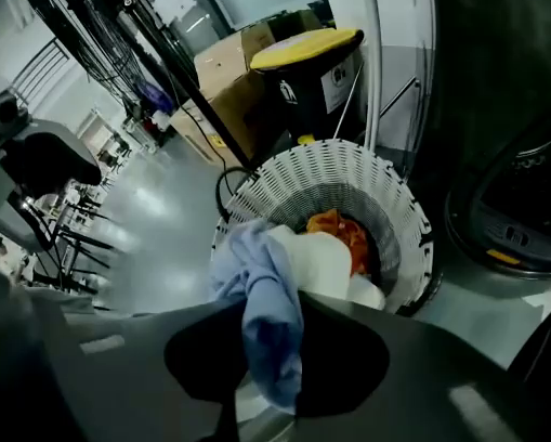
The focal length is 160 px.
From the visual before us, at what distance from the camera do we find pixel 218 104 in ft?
2.119

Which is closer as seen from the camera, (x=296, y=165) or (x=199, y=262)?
(x=296, y=165)

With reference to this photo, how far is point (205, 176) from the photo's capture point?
1.133 meters

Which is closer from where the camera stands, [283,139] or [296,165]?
[296,165]

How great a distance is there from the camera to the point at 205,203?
38.85 inches

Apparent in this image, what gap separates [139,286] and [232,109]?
4.074ft

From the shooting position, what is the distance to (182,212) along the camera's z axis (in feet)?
3.388

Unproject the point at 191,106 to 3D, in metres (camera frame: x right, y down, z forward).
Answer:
(-0.492, -0.651, 0.758)

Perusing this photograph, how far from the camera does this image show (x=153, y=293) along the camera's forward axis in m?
0.814

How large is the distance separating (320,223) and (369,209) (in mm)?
147

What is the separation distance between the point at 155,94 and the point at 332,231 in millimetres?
2854

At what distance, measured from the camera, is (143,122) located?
6.439 ft

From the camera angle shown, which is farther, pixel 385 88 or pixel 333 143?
pixel 385 88

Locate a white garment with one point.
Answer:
[318, 254]

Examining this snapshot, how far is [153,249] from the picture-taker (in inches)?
38.81

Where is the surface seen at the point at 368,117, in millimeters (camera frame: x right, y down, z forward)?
(290, -321, 409)

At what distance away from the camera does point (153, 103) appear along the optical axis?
177.2 cm

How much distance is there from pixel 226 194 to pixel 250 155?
0.922ft
